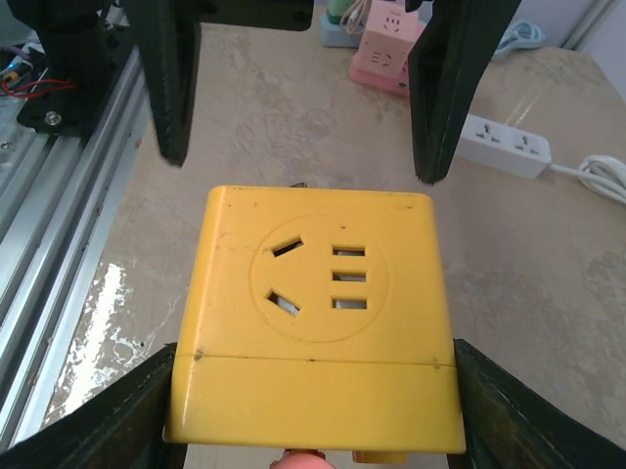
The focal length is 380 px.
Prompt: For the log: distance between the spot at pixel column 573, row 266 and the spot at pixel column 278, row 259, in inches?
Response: 17.0

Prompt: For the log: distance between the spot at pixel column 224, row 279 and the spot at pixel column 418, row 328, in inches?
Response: 1.7

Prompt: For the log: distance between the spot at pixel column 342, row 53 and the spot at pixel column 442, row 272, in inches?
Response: 21.5

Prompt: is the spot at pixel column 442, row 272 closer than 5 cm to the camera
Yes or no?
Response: No.

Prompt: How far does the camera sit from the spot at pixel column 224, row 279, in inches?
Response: 3.3

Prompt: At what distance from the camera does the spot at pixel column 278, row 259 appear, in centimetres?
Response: 8.7

